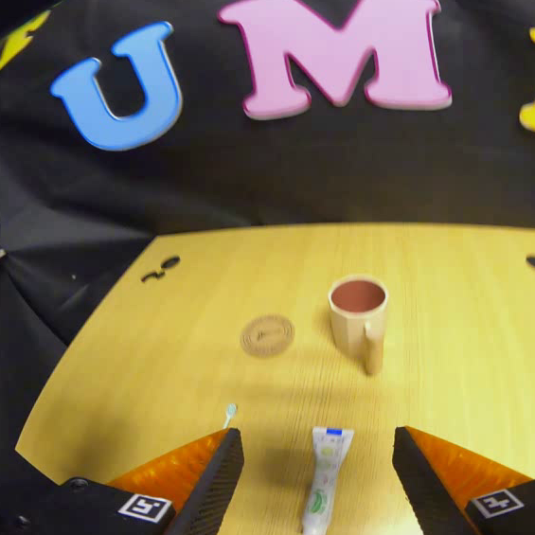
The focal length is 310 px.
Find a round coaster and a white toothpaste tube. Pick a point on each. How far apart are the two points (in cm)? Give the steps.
Round coaster: pixel (266, 334), depth ~ 49.7 cm
White toothpaste tube: pixel (326, 482), depth ~ 28.3 cm
Difference in the image plane ~ 18.8 cm
Depth difference = 49.7 - 28.3 = 21.4 cm
Total distance = sqrt(difference in the image plane**2 + depth difference**2) = sqrt(18.8**2 + 21.4**2) = 28.5 cm
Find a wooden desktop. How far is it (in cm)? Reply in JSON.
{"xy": [482, 394], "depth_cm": 34.3}
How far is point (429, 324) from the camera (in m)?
0.451
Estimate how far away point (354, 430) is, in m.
0.345
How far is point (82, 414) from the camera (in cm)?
39.8
